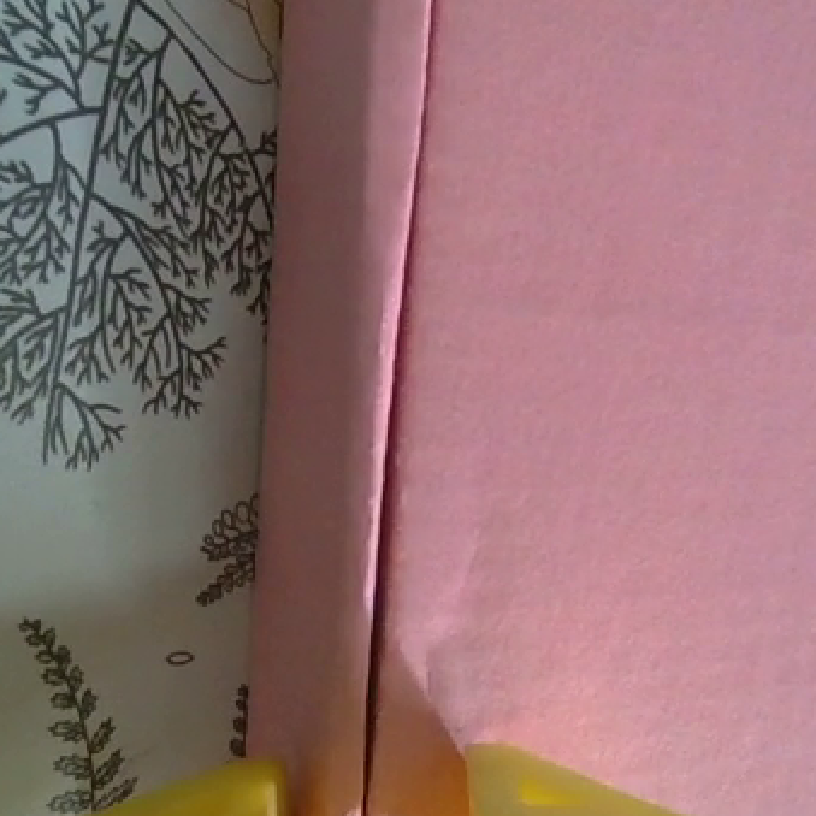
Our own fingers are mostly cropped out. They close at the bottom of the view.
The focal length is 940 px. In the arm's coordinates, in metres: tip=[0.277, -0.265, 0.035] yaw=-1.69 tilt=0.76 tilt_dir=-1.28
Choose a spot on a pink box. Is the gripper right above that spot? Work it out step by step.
Pink box: pixel (689, 446)
Going straight down, the gripper lands at: (370, 797)
Gap right in the image ≈ 0.042 m
Gap up in the image ≈ 0.031 m
Image right, in the arm's axes = (cos(yaw), sin(yaw)) = (cos(-1.69), sin(-1.69)) = (-0.119, -0.993)
Image up, in the arm's axes = (-sin(yaw), cos(yaw)) = (0.993, -0.119)
Move = gap right * image right + gap up * image up = 0.042 * (-0.119, -0.993) + 0.031 * (0.993, -0.119) = (0.026, -0.045) m
Target = tip + move = (0.277, -0.265) + (0.026, -0.045) = (0.303, -0.310) m
Distance to move = sqrt(0.026^2 + (-0.045)^2) = 0.052 m
Lined up (within 0.02 m)? 0.052 >= 0.02, so no
